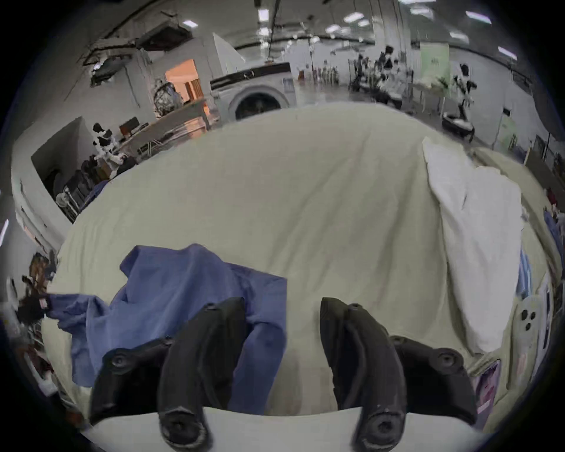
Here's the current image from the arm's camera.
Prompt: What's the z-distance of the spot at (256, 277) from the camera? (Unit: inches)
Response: 5.8 inches

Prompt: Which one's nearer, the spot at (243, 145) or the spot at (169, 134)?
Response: the spot at (243, 145)

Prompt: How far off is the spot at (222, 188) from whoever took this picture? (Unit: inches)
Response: 11.3 inches

